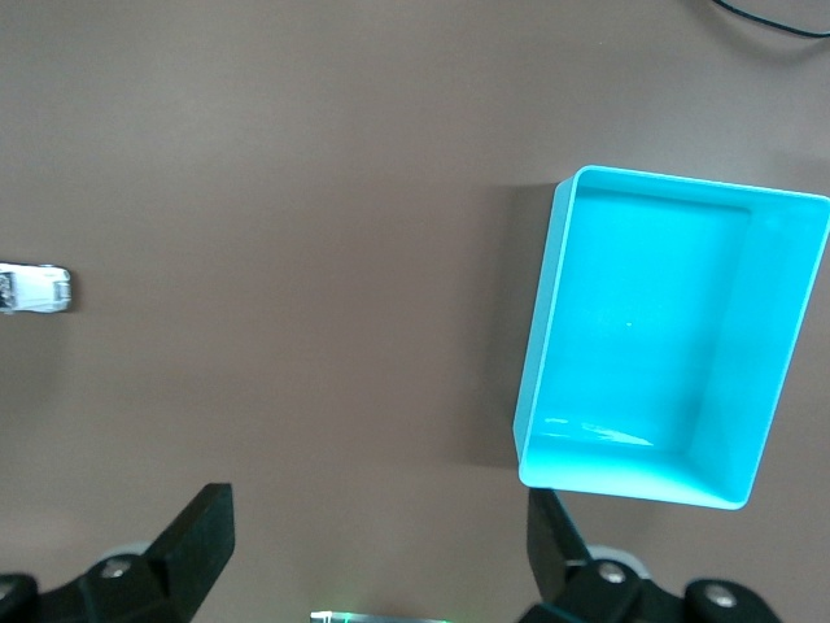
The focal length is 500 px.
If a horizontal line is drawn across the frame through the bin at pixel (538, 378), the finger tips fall below it.
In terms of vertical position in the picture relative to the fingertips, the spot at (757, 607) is further down.
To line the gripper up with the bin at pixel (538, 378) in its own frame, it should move 13 cm right and 4 cm down.
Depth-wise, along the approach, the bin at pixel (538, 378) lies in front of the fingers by 32 cm.
